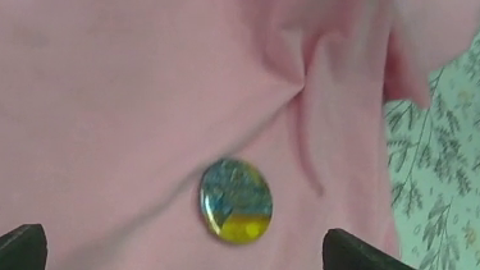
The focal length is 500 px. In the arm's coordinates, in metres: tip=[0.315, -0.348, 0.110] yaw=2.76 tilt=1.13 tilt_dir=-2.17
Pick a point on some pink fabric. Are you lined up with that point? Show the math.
Pink fabric: pixel (27, 44)
Where the gripper would land, going straight down: (103, 252)
Gap right in the image ≈ -0.040 m
Gap up in the image ≈ 0.092 m
Image right, in the arm's axes = (cos(yaw), sin(yaw)) = (cos(2.76), sin(2.76)) = (-0.928, 0.372)
Image up, in the arm's axes = (-sin(yaw), cos(yaw)) = (-0.372, -0.928)
Move = gap right * image right + gap up * image up = -0.040 * (-0.928, 0.372) + 0.092 * (-0.372, -0.928) = (0.003, -0.100) m
Goal = tip + move = (0.315, -0.348) + (0.003, -0.100) = (0.318, -0.448) m
Length of the move = sqrt(0.003^2 + (-0.100)^2) = 0.100 m
Lined up (within 0.02 m)? 0.100 >= 0.02, so no
